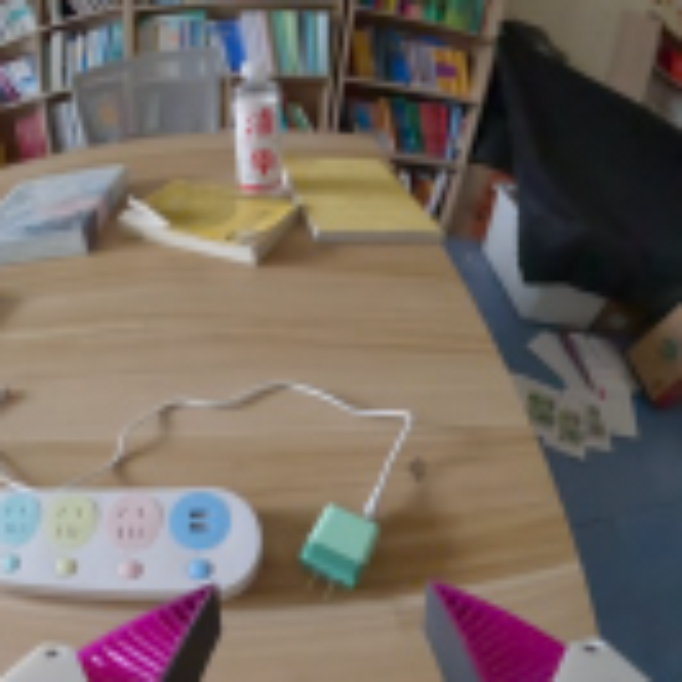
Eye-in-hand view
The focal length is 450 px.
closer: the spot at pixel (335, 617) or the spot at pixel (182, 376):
the spot at pixel (335, 617)
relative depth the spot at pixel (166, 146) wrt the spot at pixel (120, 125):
-0.316 m
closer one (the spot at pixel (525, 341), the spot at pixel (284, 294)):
the spot at pixel (284, 294)
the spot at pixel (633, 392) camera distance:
1.542 m
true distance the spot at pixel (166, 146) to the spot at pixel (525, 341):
1.382 m
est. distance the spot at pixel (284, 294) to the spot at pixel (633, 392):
1.660 m
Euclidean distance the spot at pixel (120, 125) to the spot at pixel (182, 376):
1.144 m
